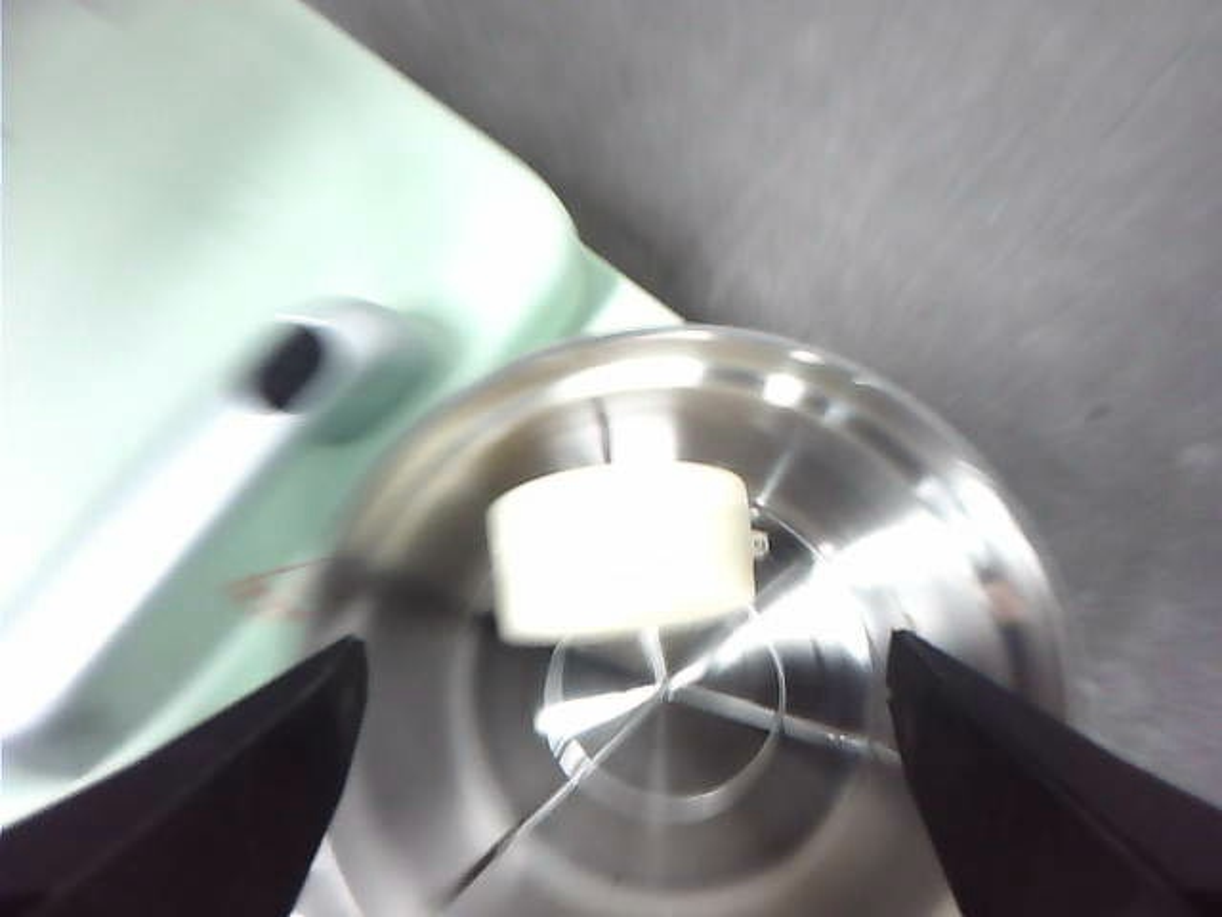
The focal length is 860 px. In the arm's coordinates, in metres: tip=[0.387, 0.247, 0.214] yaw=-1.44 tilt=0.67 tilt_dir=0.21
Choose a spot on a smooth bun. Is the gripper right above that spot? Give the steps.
Smooth bun: at (615, 547)
Spot straight below the gripper: (649, 688)
Offset right in the image: about -0.005 m
Offset up in the image: about 0.028 m
Image right, in the arm's axes = (cos(yaw), sin(yaw)) = (cos(-1.44), sin(-1.44)) = (0.130, -0.991)
Image up, in the arm's axes = (-sin(yaw), cos(yaw)) = (0.991, 0.130)
Move = offset right * image right + offset up * image up = -0.005 * (0.130, -0.991) + 0.028 * (0.991, 0.130) = (0.027, 0.009) m
Target = tip + move = (0.387, 0.247) + (0.027, 0.009) = (0.414, 0.256) m
Distance to move = sqrt(0.027^2 + 0.009^2) = 0.028 m
Lined up (within 0.02 m)? 0.028 >= 0.02, so no
